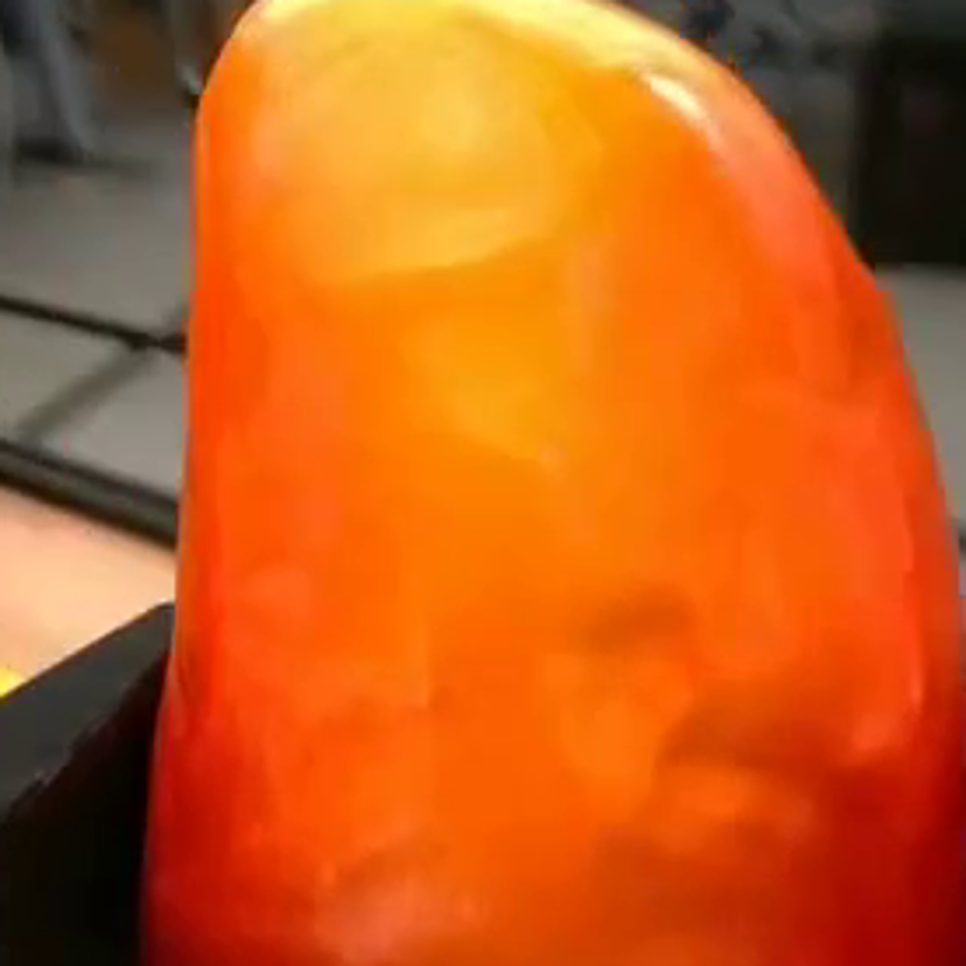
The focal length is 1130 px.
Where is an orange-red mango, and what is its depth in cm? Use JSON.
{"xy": [565, 789], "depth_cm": 6.7}
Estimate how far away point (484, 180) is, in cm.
7.5
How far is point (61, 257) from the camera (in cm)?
276.5
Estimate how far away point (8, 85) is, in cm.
324.4
